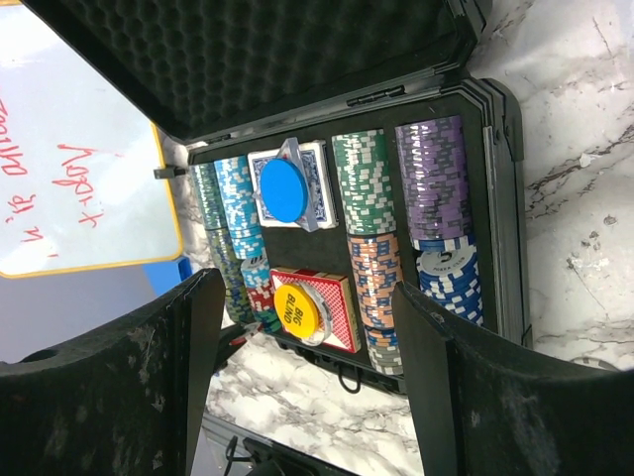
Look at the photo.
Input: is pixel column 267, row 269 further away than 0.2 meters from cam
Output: Yes.
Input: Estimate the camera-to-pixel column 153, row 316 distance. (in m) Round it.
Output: Around 0.10 meters.
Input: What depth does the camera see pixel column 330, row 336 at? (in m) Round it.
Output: Around 0.33 meters.
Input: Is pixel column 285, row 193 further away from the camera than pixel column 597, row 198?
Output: Yes.
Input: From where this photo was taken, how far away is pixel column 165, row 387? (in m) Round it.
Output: Around 0.10 meters.
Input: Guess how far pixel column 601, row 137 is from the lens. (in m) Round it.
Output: Around 0.21 meters.
